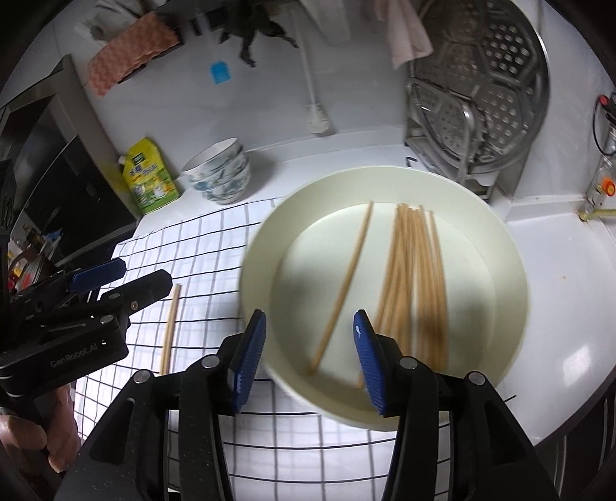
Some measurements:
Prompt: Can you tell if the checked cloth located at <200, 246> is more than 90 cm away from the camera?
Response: no

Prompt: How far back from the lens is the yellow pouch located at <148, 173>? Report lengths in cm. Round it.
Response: The yellow pouch located at <148, 173> sits about 44 cm away.

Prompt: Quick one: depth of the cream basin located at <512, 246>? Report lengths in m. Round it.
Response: 0.18 m, roughly.

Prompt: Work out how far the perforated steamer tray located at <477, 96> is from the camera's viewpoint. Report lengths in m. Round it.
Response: Roughly 0.19 m.

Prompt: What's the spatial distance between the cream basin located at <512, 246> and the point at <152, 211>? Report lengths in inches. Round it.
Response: My estimate is 28 in.

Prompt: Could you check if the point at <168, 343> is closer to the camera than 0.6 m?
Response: yes

